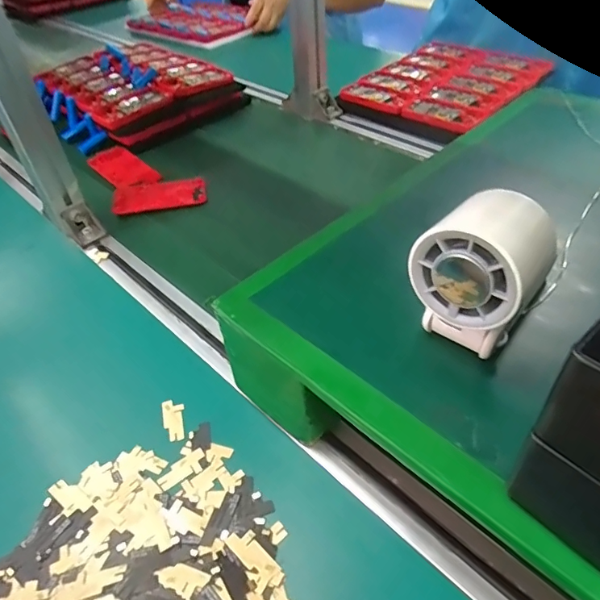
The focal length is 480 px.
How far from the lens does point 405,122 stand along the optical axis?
751 mm

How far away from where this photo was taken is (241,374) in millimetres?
390

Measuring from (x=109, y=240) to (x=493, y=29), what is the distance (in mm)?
831

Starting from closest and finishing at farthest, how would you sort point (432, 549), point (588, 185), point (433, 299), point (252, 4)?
point (433, 299) → point (432, 549) → point (588, 185) → point (252, 4)

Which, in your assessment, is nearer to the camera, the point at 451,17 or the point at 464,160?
the point at 464,160

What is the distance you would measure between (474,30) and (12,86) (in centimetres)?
85.0

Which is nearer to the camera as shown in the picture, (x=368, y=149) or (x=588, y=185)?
(x=588, y=185)

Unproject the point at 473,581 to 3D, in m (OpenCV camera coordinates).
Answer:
(0.113, 0.184, 0.313)

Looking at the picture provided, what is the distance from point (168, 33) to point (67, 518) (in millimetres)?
1119

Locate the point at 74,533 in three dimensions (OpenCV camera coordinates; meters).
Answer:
(-0.161, 0.167, 0.342)

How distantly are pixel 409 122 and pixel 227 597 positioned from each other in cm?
67.9

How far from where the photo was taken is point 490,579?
31.1 cm

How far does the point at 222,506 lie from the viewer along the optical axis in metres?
0.35

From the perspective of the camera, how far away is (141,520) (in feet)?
1.13

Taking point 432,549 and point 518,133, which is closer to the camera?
point 432,549

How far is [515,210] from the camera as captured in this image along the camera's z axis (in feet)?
0.87

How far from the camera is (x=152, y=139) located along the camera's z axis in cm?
76.3

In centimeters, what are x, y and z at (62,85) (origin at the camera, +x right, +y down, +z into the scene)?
(-39.8, -35.9, 80.4)

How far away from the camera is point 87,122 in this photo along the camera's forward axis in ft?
2.46

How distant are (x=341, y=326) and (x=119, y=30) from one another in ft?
4.91

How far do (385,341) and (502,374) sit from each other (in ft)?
0.25

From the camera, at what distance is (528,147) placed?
46.2 centimetres

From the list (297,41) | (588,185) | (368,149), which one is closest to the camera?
(588,185)
